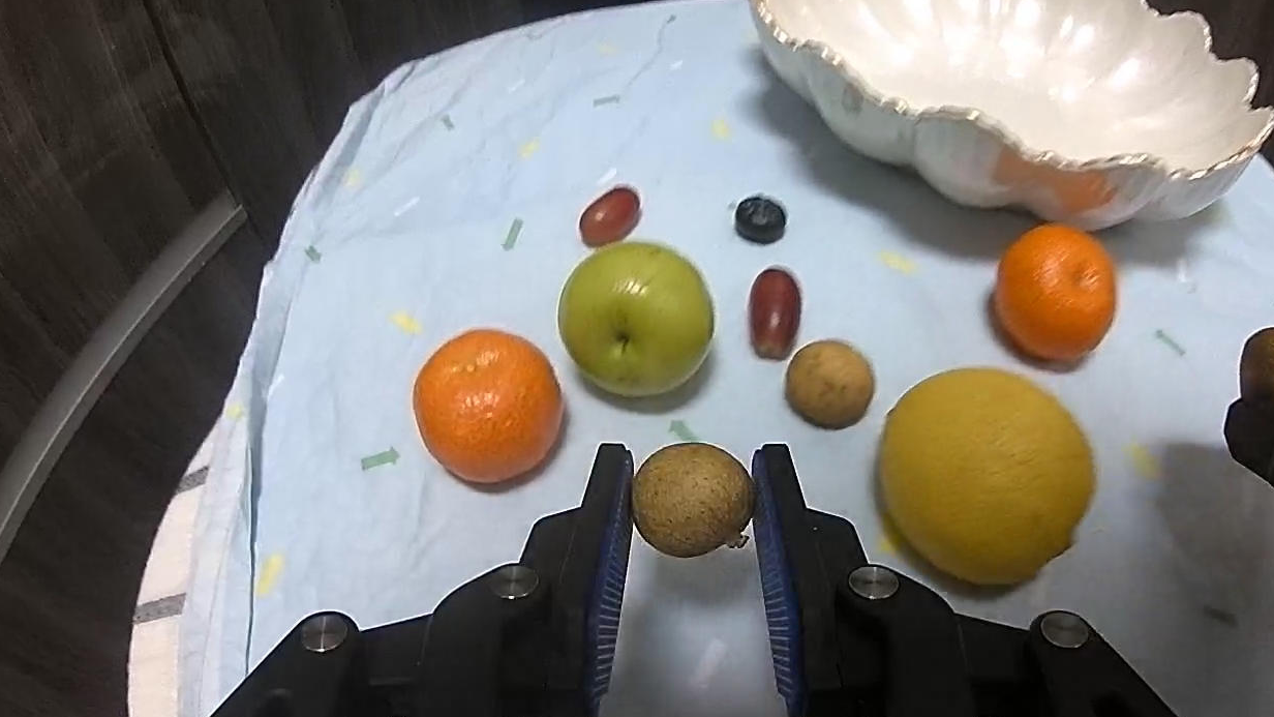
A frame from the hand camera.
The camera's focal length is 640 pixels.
Input: Which one would be bigger if you held them side by side, the large yellow citrus or the small round brown fruit seen at (828, 376)?
Output: the large yellow citrus
Input: Toward the small round brown fruit seen at (828, 376), does the white scalloped bowl seen at (1029, 82) need to move up or down in the image?
Output: down
Input: Along the horizontal axis of the image, is the small round brown fruit seen at (828, 376) left or right of the white scalloped bowl seen at (1029, 82)?
Output: left
Input: which way does the white scalloped bowl seen at (1029, 82) move in the image to get to the large yellow citrus, up or down?
Output: down
Input: Horizontal centring check: should the large yellow citrus move left or right, with the camera held still?
Output: left
